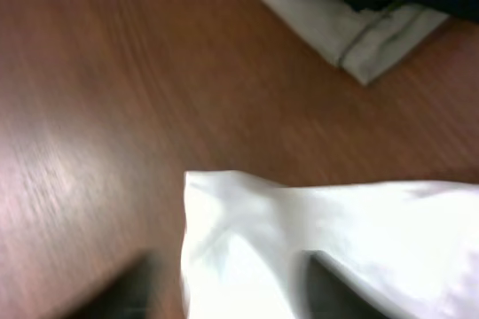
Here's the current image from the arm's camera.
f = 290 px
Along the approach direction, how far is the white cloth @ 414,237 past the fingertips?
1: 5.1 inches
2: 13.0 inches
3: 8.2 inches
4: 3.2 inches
4: 3.2 inches
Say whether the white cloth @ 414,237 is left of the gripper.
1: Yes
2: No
2: No
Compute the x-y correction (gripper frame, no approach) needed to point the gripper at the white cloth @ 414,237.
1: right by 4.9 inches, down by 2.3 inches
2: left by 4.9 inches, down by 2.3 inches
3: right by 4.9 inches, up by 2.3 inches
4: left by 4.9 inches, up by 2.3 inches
1: right by 4.9 inches, down by 2.3 inches
